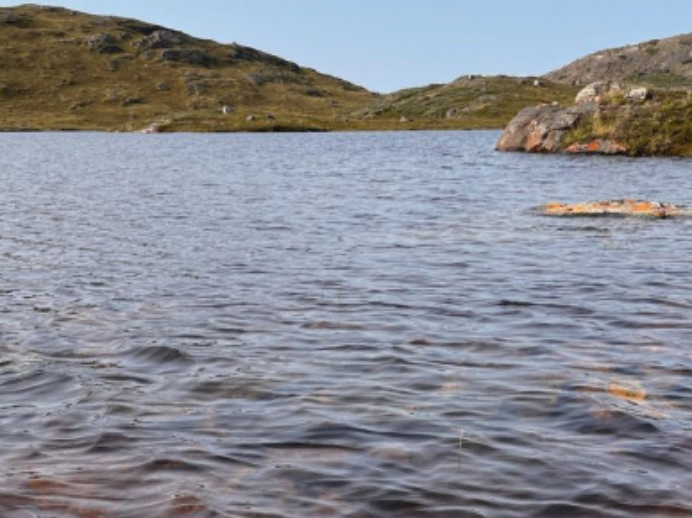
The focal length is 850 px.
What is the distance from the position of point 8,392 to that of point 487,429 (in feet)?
21.2

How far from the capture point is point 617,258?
21.7m

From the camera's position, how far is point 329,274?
20.2 m

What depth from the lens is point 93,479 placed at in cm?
855

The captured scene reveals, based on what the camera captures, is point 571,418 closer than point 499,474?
No

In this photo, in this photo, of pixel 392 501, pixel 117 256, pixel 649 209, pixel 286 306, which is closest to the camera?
pixel 392 501

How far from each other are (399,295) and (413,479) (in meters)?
9.25

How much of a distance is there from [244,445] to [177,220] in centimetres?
2236

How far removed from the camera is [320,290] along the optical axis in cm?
1827

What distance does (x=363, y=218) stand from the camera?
102ft

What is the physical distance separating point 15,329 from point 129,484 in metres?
7.82

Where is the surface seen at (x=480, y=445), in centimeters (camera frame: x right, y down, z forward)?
(147, 204, 933)

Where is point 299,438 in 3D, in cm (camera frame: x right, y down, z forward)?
(-53, 203, 965)

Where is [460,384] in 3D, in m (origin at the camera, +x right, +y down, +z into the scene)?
(1.55, 1.71, 11.56)

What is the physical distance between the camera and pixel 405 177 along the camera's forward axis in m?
50.7

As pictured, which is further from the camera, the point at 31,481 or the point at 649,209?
the point at 649,209

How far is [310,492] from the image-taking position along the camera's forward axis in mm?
8184

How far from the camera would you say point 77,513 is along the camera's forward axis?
7763 millimetres

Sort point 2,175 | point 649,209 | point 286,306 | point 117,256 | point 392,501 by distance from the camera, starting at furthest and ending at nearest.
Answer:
point 2,175 → point 649,209 → point 117,256 → point 286,306 → point 392,501

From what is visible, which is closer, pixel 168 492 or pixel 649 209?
pixel 168 492

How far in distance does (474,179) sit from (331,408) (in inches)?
1490

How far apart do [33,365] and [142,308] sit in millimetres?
4051

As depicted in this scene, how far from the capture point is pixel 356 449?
9271 mm
